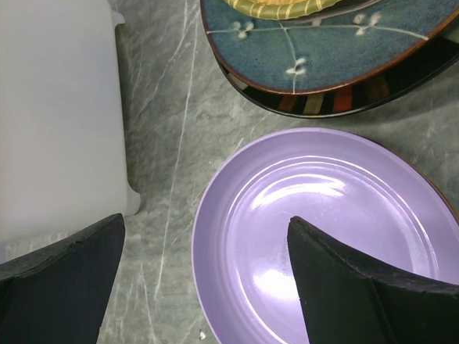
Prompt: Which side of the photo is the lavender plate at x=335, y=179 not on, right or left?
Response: left

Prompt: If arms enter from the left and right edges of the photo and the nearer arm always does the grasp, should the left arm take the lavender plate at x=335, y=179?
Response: no

